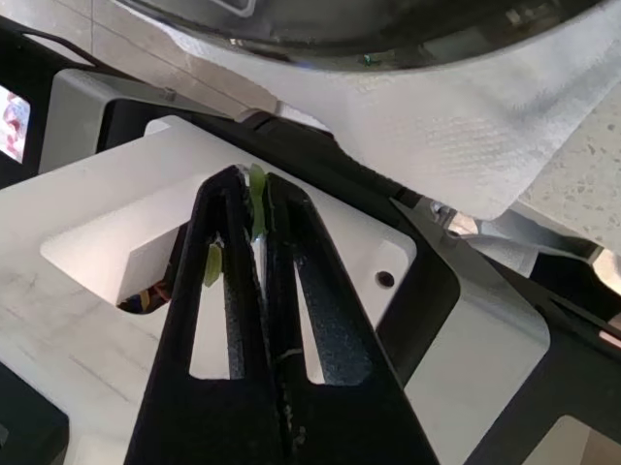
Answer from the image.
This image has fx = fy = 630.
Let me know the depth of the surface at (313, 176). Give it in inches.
15.3 in
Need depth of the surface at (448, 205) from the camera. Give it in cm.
35.1 cm
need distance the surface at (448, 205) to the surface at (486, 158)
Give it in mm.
38 mm
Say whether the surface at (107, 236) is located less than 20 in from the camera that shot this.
yes
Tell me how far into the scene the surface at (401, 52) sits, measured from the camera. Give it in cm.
10.6 cm
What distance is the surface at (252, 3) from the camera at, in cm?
11.1 cm
